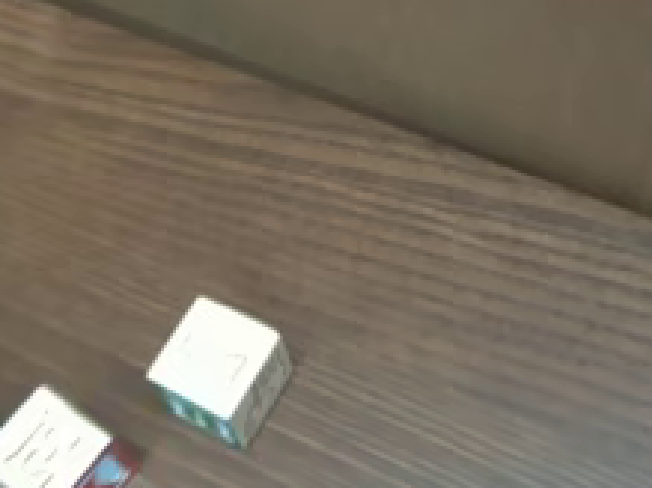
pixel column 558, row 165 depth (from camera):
35 centimetres
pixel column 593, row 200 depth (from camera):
33 centimetres
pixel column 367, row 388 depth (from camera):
31 centimetres
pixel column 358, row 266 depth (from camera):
33 centimetres
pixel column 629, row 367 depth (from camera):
30 centimetres
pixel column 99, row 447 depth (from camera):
27 centimetres
